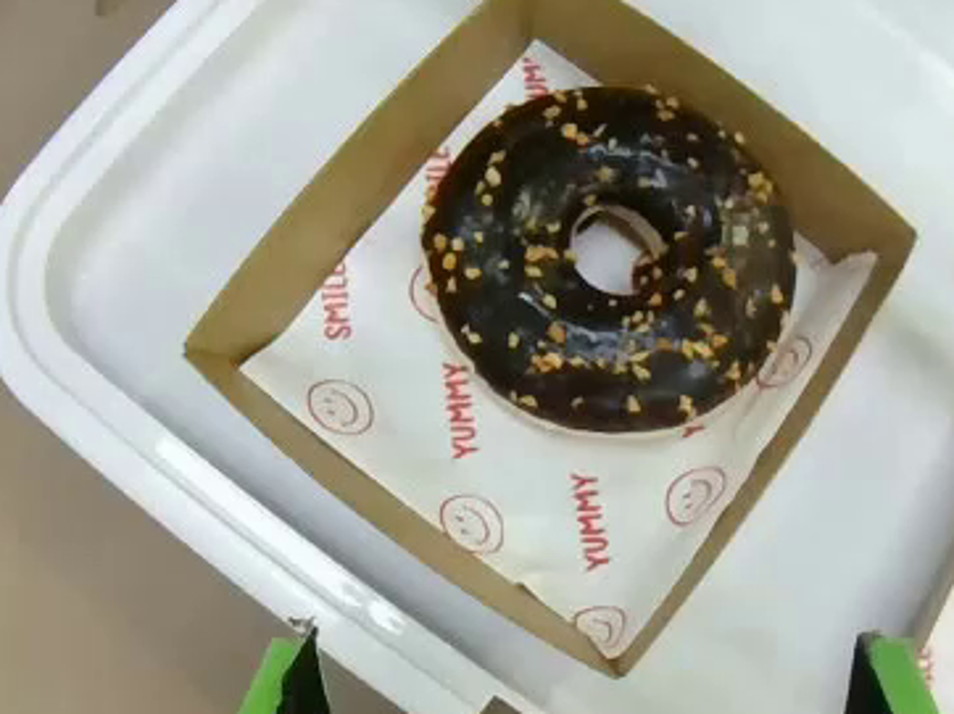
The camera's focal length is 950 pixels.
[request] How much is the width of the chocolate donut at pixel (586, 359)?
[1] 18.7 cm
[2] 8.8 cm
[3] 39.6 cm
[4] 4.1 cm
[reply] 2
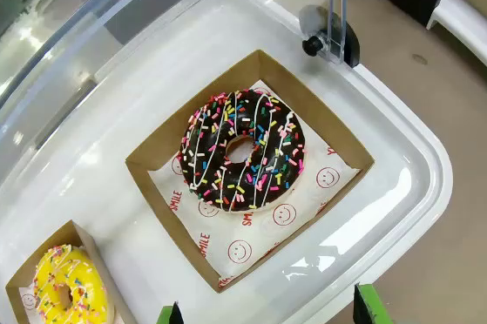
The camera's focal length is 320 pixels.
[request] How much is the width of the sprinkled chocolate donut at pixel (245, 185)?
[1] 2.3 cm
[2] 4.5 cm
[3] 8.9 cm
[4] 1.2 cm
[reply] 3
